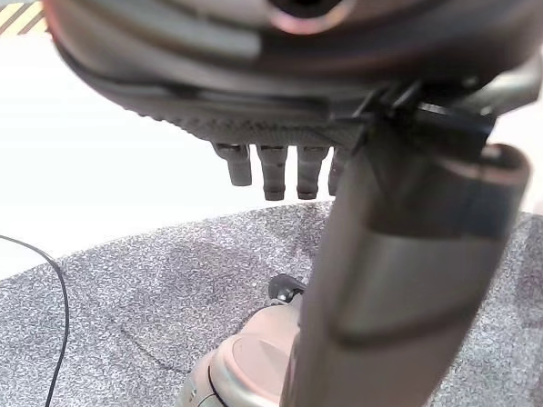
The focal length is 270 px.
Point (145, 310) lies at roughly 509 mm from the camera.
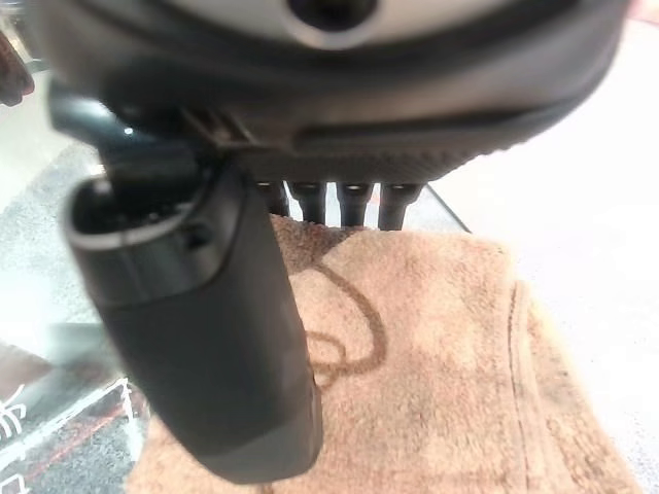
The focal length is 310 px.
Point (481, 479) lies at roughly 109 mm from the camera.
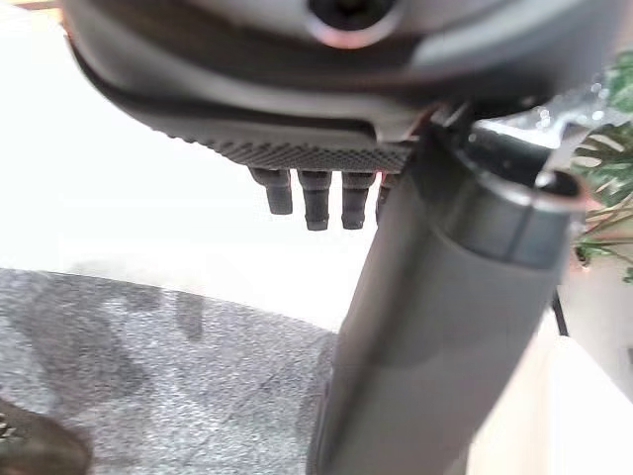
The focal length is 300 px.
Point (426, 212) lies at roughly 56 mm from the camera.
